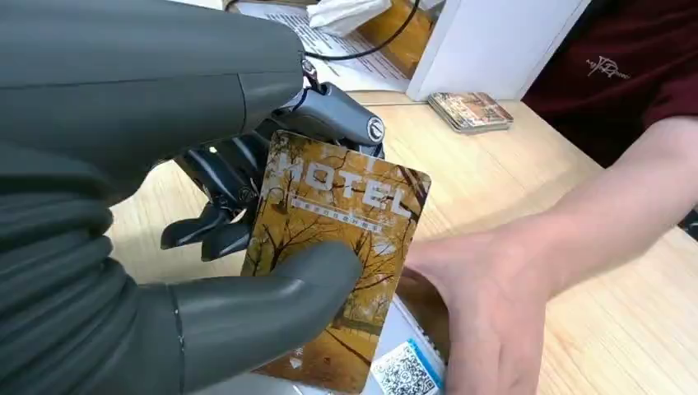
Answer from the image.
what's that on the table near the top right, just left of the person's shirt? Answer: It's a small stack of cards with a printed picture on top.
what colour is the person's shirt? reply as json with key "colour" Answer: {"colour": "dark maroon"}
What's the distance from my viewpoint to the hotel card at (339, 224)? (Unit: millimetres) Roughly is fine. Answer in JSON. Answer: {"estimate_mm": 175}
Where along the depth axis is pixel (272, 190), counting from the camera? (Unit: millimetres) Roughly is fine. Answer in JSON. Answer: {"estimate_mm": 173}
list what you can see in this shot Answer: A robot hand holding a card, a person's arm and hand, a stack of cards, a QR code, some papers and a cable on a light wood table.
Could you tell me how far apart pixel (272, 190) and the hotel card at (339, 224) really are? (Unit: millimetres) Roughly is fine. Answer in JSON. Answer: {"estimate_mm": 36}
